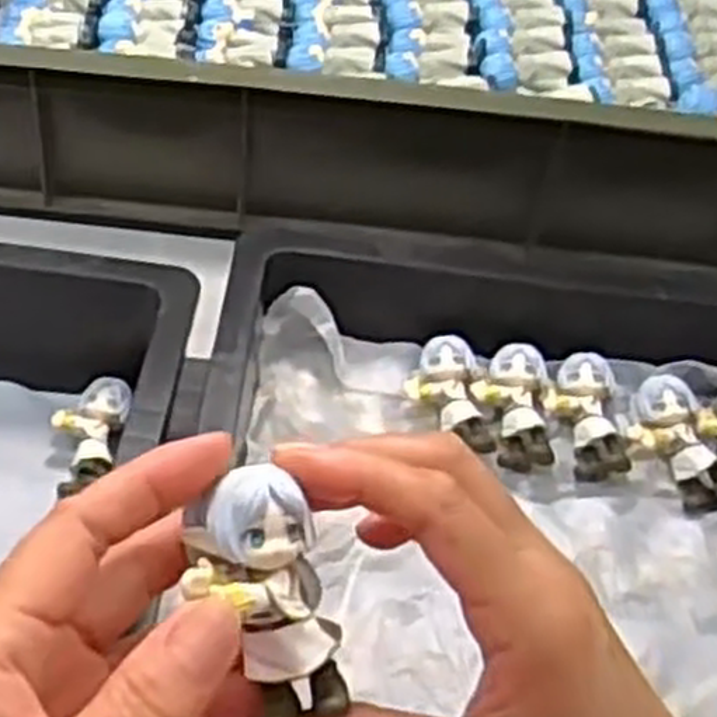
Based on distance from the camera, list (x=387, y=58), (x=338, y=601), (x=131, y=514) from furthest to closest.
(x=387, y=58) → (x=338, y=601) → (x=131, y=514)

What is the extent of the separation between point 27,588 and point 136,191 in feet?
1.398

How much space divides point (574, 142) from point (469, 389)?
15.9cm

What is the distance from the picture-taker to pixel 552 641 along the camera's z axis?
0.281m

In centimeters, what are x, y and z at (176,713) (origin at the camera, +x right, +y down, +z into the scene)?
(-3.9, 7.4, 23.8)

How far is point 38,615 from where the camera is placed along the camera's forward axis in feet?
0.795

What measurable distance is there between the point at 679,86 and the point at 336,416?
1.001 ft

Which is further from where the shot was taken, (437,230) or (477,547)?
(437,230)

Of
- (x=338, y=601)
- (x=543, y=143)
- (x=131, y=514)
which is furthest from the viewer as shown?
(x=543, y=143)

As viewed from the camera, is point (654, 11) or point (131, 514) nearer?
point (131, 514)

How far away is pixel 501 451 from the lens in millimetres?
530

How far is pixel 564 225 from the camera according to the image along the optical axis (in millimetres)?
635

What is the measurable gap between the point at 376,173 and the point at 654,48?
0.647ft

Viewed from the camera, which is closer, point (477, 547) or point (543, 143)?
point (477, 547)

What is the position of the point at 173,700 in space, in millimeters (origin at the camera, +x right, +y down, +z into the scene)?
(-40, 72, 239)

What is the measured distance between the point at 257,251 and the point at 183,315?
5.6 centimetres

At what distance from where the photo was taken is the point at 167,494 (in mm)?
268

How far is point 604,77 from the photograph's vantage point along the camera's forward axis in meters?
0.663

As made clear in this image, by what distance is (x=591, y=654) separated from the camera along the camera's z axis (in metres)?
0.286

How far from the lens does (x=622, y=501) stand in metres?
0.527

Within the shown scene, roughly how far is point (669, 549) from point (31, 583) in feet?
1.113

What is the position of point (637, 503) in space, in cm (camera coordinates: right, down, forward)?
(12.8, 6.5, 53.0)

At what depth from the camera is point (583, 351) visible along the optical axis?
21.63 inches
